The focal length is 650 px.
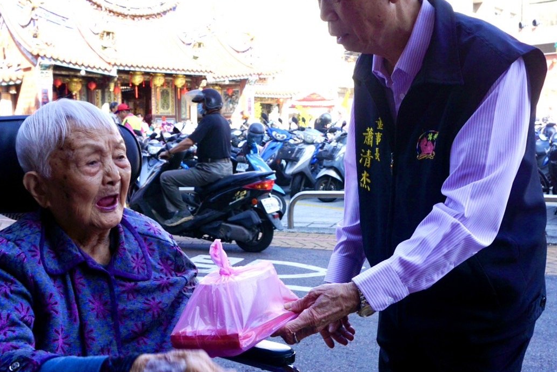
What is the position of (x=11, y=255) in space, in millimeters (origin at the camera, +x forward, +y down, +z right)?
(1626, 171, -660)

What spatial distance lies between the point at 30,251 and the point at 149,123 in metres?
20.8

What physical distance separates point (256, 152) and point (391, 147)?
10.5 metres

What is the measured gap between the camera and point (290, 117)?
28.0m

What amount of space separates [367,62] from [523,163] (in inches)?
19.9

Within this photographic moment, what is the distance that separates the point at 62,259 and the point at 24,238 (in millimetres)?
110

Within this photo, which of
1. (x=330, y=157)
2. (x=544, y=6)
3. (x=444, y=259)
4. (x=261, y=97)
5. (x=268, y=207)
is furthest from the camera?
(x=544, y=6)

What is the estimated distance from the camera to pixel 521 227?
1.47 meters

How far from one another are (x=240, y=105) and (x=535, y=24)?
70.8ft

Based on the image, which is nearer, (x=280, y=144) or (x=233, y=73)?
(x=280, y=144)

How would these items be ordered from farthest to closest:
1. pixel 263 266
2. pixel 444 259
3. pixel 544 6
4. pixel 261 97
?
pixel 544 6
pixel 261 97
pixel 263 266
pixel 444 259

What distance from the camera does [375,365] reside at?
3723mm

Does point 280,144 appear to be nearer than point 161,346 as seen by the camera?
No

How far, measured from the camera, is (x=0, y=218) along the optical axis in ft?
31.5

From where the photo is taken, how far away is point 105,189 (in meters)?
1.81

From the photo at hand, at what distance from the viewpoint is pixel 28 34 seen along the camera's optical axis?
19840 mm

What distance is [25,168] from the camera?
178 centimetres

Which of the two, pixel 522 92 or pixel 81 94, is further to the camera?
pixel 81 94

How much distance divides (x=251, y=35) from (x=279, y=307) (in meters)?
27.0

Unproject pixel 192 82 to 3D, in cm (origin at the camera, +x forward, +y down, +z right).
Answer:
(2640, -421, -350)

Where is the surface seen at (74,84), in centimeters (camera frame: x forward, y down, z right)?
(2213, -343, -688)

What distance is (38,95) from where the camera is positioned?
19.9 meters

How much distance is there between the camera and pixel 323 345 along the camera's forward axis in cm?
410
